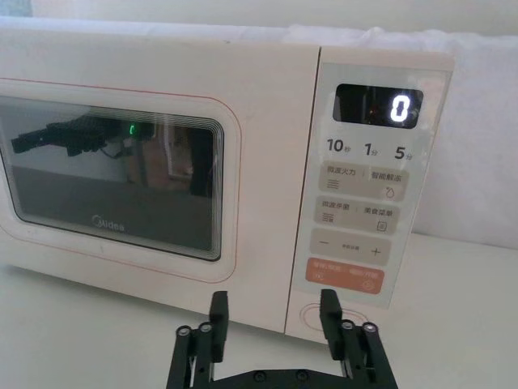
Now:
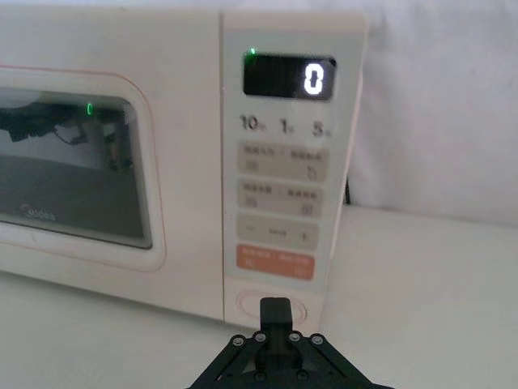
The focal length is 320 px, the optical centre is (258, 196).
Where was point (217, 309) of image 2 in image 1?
[278, 321]
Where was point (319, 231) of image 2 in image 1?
[390, 247]
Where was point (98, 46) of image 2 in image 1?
[198, 73]
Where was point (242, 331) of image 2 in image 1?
[300, 344]
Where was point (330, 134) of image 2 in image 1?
[411, 158]
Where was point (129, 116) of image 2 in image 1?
[217, 135]
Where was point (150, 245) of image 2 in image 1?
[217, 257]
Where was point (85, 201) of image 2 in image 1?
[158, 213]
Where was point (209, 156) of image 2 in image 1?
[291, 174]
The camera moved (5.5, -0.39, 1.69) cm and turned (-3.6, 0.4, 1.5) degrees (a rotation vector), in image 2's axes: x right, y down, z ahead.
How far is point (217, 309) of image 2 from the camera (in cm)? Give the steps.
Same point in image 1: (278, 321)
Lens distortion: small
Without the rotation = (278, 321) rotated by (3.6, -0.4, -1.5) degrees = (278, 298)
Parallax in x = 278 − 217 = 61 px
Pixels from centre = 278 − 258 = 20 px
Depth = (focal length × move right − pixels from centre × move ahead) ÷ parallax = (320 × 5.5 − 20 × 1.69) ÷ 61 = (1760 − 33.8) ÷ 61 = 1726.2 ÷ 61 = 28.3 cm
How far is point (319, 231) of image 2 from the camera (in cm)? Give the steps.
Same point in image 1: (390, 247)
Lens distortion: small
Without the rotation = (390, 247) rotated by (3.6, -0.4, -1.5) degrees = (387, 223)
Parallax in x = 387 − 319 = 68 px
Pixels from centre = 387 − 258 = 129 px
Depth = (focal length × move right − pixels from centre × move ahead) ÷ parallax = (320 × 5.5 − 129 × 1.69) ÷ 68 = (1760 − 218.01) ÷ 68 = 1541.99 ÷ 68 = 22.7 cm
